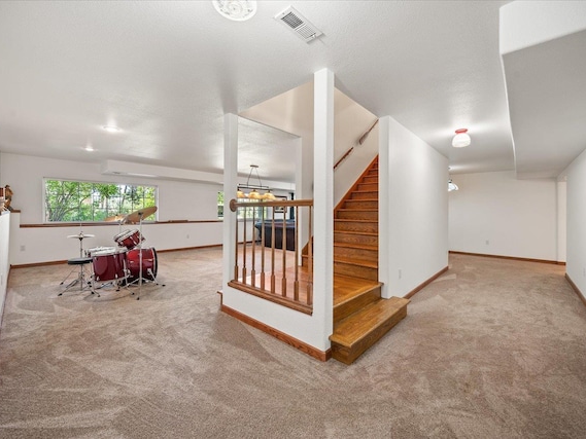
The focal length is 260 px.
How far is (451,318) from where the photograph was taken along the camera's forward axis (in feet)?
9.72

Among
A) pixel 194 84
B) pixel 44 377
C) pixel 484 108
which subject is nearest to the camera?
pixel 44 377

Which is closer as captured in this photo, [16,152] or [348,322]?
[348,322]

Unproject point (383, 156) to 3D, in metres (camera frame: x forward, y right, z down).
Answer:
(3.04, 1.02, -0.72)

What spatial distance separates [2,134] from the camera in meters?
3.59

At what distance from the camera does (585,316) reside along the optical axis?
120 inches

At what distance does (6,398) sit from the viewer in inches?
60.4

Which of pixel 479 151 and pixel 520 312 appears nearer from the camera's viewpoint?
pixel 520 312

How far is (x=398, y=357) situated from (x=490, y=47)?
7.51 ft

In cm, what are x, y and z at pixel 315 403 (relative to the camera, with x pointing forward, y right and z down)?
(159, 13, 111)

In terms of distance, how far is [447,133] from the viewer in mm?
3630

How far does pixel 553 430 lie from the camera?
1459mm

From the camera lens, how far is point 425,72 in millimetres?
2070

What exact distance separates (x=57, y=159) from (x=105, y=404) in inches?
239

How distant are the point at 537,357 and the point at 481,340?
1.20 feet

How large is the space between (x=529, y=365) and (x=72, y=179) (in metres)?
7.90

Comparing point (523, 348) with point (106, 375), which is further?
point (523, 348)

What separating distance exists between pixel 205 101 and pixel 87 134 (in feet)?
7.86

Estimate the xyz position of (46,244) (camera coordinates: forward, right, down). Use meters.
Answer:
(5.26, -5.14, 0.52)

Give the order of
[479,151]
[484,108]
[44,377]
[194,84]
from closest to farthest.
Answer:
[44,377] < [194,84] < [484,108] < [479,151]

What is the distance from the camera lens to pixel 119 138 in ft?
12.9

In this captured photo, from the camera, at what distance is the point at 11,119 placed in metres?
3.03

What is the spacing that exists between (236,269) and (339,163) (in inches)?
98.4
